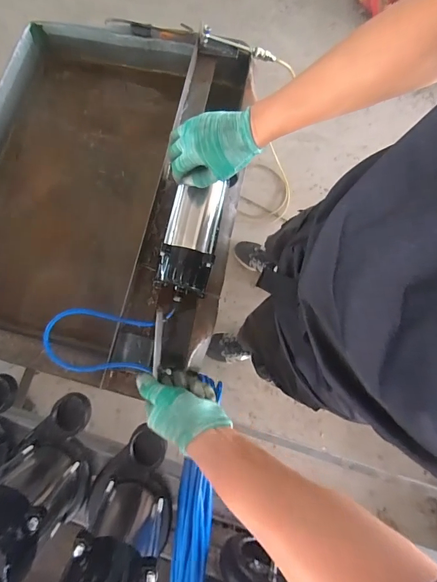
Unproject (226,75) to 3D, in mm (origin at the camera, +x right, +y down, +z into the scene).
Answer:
(20, -530, 716)

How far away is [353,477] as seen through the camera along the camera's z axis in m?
1.359

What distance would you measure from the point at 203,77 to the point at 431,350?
66.6cm

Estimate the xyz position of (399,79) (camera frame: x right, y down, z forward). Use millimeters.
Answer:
(192, -231, 338)

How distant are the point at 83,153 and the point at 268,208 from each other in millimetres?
861

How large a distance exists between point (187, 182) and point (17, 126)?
52.3cm

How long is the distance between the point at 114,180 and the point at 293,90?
50.9cm

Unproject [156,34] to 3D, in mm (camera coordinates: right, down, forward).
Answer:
(-142, -599, 639)

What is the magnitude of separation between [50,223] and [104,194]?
0.146 meters

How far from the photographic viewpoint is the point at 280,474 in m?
0.422

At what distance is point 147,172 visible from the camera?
29.51 inches

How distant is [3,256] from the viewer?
2.337 feet

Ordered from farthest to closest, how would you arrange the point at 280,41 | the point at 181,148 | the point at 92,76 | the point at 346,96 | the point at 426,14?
the point at 280,41 > the point at 92,76 > the point at 181,148 > the point at 346,96 > the point at 426,14

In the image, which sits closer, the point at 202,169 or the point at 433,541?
the point at 202,169

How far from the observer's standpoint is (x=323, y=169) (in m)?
1.475

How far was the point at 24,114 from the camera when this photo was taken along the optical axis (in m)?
0.674

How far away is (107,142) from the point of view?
81.6 centimetres

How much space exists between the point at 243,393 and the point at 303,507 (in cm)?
101.2

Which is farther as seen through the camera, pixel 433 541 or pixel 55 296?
pixel 433 541

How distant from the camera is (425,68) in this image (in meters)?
0.326

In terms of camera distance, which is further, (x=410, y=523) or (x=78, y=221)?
(x=410, y=523)

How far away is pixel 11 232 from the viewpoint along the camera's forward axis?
703 millimetres

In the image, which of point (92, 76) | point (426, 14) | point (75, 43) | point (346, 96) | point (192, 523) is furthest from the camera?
point (92, 76)
